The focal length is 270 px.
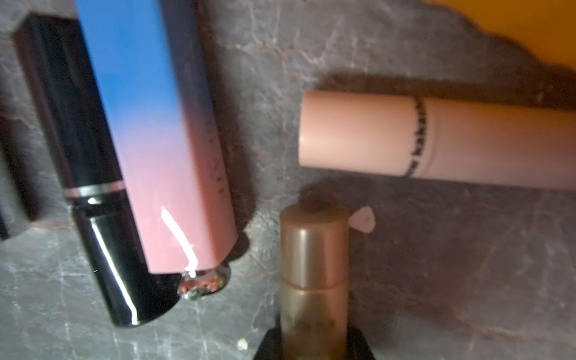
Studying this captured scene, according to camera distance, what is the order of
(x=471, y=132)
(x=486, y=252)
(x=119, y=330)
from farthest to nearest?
(x=119, y=330) > (x=486, y=252) > (x=471, y=132)

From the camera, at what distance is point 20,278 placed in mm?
107

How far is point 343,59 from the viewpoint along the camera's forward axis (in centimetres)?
7.5

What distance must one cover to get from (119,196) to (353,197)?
0.06 m

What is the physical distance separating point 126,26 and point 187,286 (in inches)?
2.42

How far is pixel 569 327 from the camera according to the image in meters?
0.08

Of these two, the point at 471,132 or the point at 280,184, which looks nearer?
the point at 471,132

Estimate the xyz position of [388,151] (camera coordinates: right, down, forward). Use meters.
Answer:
(0.024, -0.006, 0.061)

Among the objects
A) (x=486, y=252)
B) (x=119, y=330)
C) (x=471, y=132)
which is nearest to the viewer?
(x=471, y=132)

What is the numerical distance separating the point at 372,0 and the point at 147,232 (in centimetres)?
8.1

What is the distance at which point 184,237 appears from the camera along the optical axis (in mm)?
71

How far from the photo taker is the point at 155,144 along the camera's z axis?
66 mm

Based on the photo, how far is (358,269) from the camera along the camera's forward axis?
0.09m

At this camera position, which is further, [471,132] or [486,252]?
[486,252]

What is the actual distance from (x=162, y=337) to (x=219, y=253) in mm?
57

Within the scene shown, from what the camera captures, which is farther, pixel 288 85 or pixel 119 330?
pixel 119 330

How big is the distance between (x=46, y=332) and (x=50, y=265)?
2.9 centimetres

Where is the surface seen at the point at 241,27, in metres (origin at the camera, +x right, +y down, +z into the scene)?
(-0.012, -0.039, 0.077)

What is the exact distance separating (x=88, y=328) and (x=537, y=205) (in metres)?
0.16

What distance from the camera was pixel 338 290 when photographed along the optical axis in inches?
2.84

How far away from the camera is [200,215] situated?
0.228 feet

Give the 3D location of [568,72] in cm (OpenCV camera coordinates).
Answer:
(7.6, -2.7, 6.7)

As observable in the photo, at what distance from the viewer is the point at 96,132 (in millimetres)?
70
